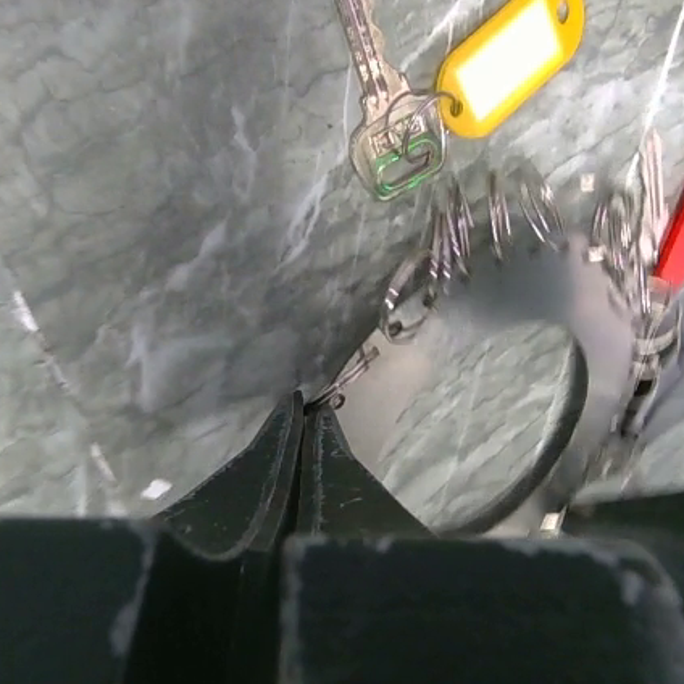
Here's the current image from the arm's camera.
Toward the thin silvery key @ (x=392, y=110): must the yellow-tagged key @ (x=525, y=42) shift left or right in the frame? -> Left
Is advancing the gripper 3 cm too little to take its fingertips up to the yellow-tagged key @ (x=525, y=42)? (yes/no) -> Yes
